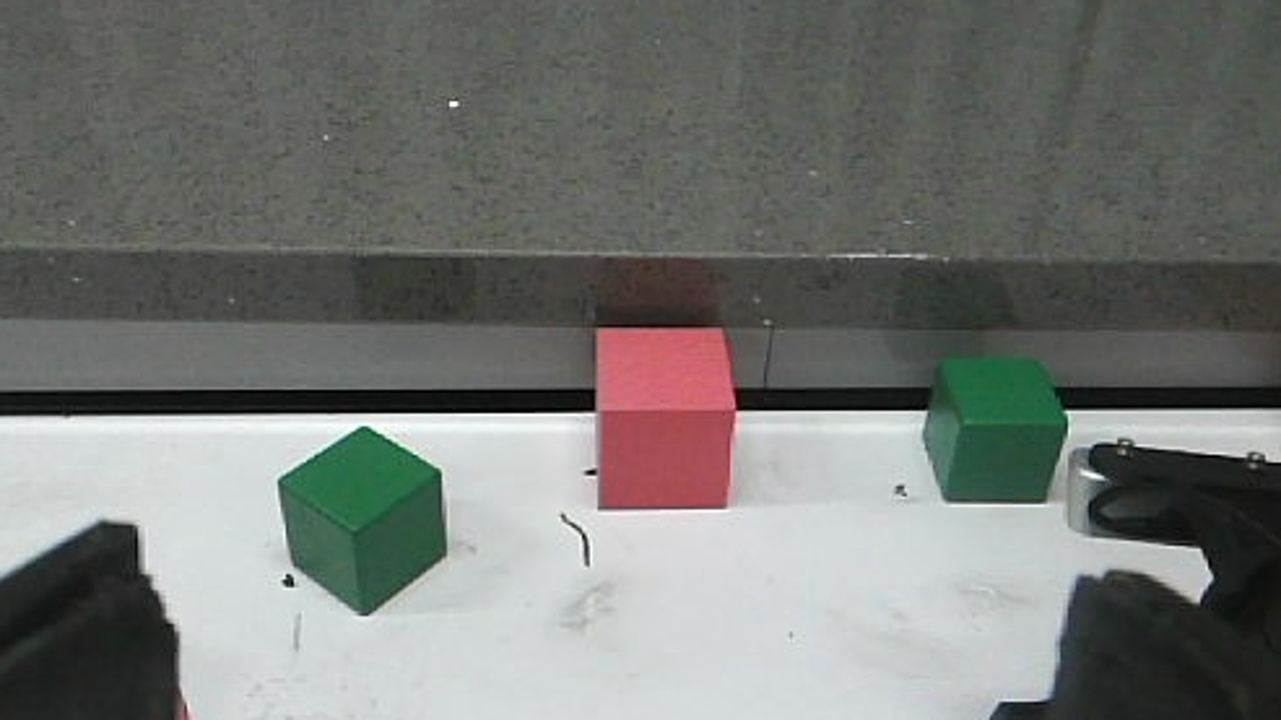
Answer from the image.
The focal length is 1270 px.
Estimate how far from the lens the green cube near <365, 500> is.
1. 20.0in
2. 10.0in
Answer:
1. 20.0in
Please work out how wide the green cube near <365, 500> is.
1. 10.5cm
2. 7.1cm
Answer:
2. 7.1cm
